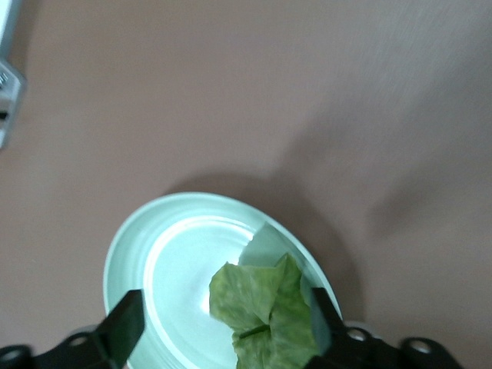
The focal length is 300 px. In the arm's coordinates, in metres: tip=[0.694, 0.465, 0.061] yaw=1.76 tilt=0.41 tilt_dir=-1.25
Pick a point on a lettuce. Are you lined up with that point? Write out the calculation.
Lettuce: pixel (265, 315)
Spot straight below the gripper: (239, 282)
Offset right in the picture ≈ 0.019 m
Offset up in the picture ≈ -0.013 m
Picture right, in the arm's axes = (cos(yaw), sin(yaw)) = (cos(1.76), sin(1.76)) = (-0.188, 0.982)
Picture up, in the arm's axes = (-sin(yaw), cos(yaw)) = (-0.982, -0.188)
Move = offset right · picture right + offset up · picture up = 0.019 · (-0.188, 0.982) + (-0.013) · (-0.982, -0.188) = (0.009, 0.021) m
New position = tip + move = (0.694, 0.465) + (0.009, 0.021) = (0.703, 0.486) m
Length of the move = √(0.009² + 0.021²) = 0.023 m
Lined up (within 0.02 m)? 0.023 ≥ 0.02, so no
